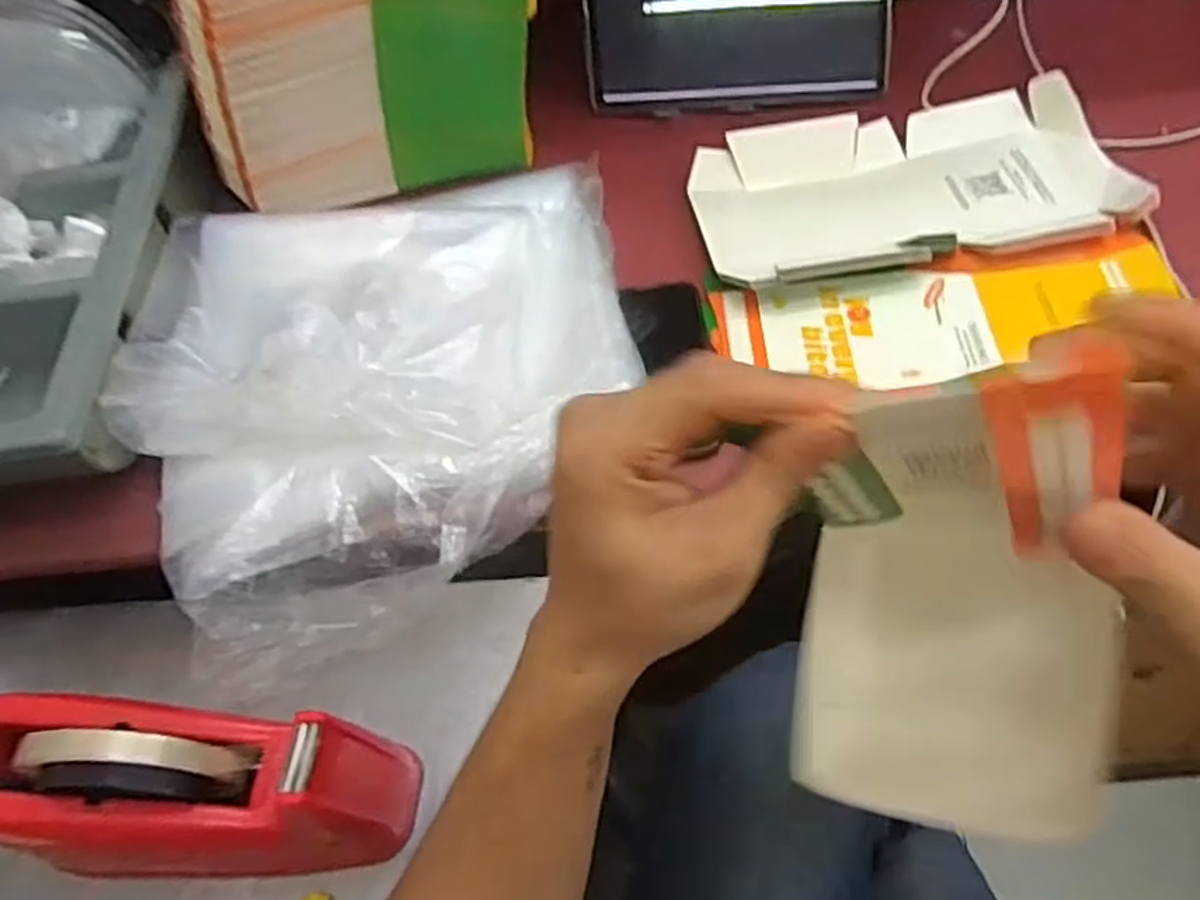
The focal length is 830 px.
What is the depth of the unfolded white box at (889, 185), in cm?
63.7
